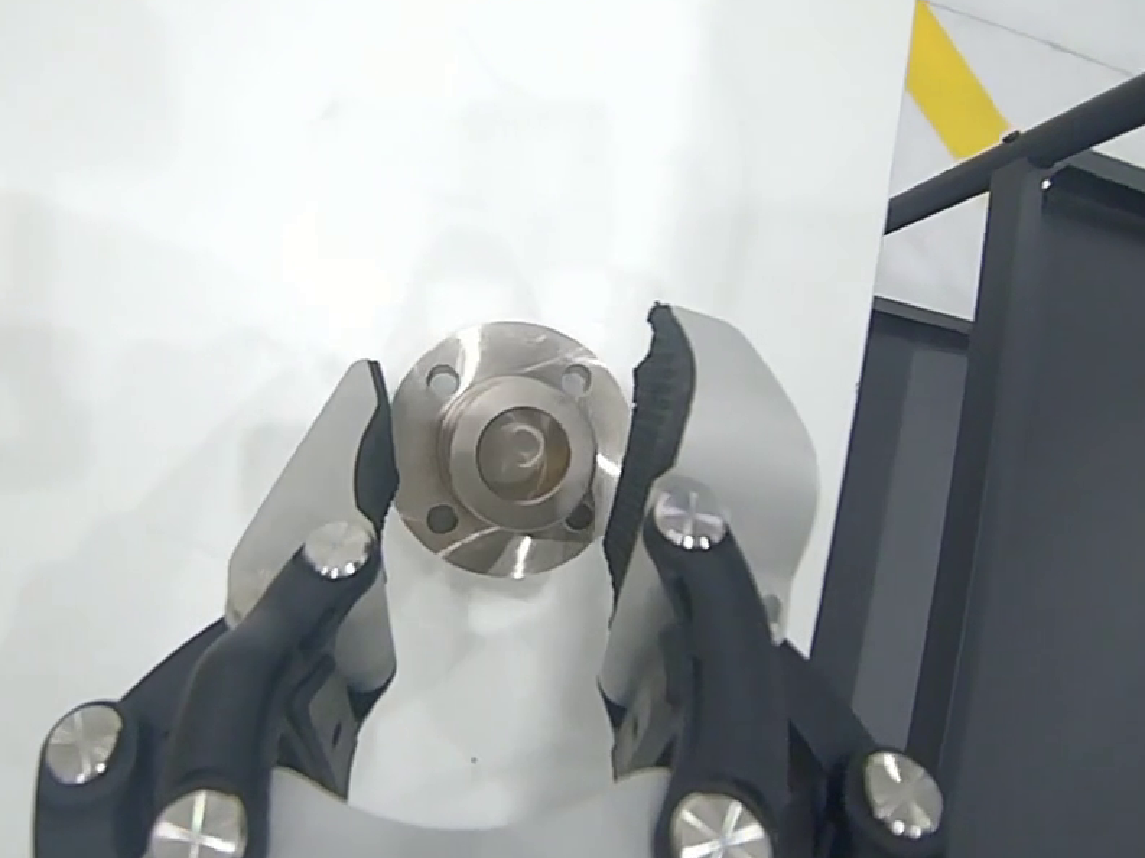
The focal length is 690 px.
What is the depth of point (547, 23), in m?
0.165
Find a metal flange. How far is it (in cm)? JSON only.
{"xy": [514, 503], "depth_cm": 13.1}
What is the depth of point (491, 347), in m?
0.136
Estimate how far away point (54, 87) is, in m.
0.152
